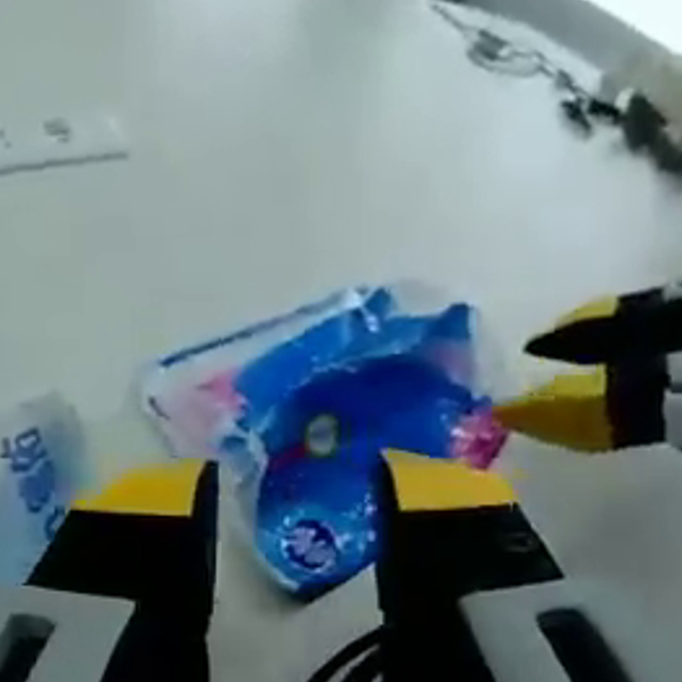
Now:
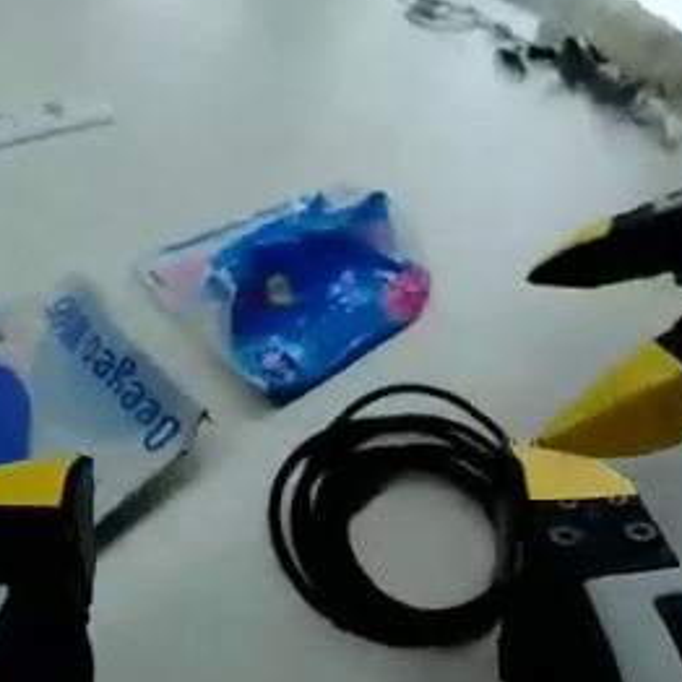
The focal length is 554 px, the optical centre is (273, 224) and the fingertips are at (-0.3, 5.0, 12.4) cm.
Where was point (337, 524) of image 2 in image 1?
out of view
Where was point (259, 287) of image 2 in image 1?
[297, 437]
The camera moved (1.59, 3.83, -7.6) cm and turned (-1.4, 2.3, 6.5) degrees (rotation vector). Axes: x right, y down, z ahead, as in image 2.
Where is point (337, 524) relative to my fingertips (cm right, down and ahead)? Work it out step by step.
In image 1: out of view, so can't triangulate
Depth ≈ 17.8 cm
Right of the camera ≈ 2.3 cm
Down from the camera ≈ 10.8 cm
Offset = (right, down, depth) − fingertips = (2.3, 10.8, 17.8) − (-0.3, 5.0, 12.4) = (2.6, 5.8, 5.4) cm
Between the fingers? no
